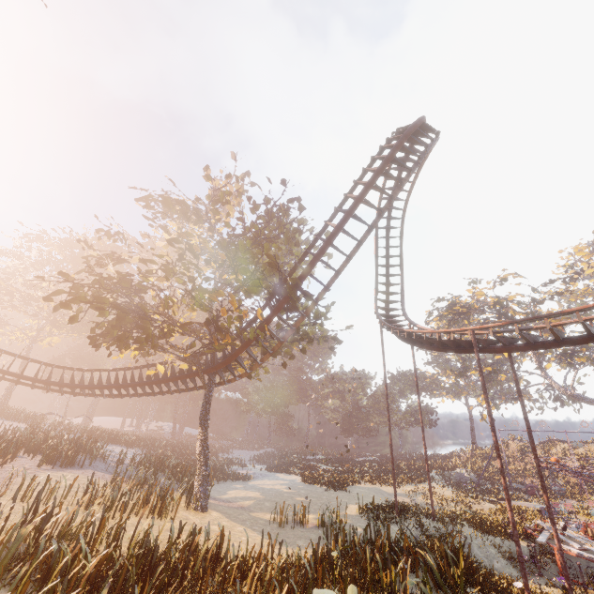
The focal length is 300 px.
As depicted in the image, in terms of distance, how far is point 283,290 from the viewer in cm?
1483

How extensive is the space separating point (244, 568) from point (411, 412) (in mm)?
66242

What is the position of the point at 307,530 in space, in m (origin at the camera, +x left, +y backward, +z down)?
(-0.51, -14.98, 11.64)

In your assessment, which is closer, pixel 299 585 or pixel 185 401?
pixel 299 585

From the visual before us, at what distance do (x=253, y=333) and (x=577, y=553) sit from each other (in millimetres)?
17031

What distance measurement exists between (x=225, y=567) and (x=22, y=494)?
30.7ft

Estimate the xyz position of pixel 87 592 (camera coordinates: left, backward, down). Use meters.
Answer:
(4.30, -6.18, 6.07)

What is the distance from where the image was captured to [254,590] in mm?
8420

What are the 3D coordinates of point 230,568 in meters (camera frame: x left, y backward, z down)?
(1.92, -8.68, 7.83)

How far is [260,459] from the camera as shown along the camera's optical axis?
151 feet

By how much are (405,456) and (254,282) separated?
56954 millimetres

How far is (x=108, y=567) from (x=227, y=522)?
339 inches

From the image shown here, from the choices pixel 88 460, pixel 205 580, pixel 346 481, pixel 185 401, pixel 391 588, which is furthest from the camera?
pixel 185 401

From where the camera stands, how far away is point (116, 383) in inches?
901

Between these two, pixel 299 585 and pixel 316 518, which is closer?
pixel 299 585

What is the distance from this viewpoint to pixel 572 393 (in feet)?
134

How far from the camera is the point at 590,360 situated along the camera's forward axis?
35.9 metres

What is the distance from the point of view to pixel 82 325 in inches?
1517

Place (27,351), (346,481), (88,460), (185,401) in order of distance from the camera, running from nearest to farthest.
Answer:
(88,460), (346,481), (27,351), (185,401)

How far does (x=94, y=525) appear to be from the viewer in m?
7.67

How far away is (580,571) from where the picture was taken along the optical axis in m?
11.7

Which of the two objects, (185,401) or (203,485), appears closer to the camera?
(203,485)

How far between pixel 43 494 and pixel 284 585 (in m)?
10.6
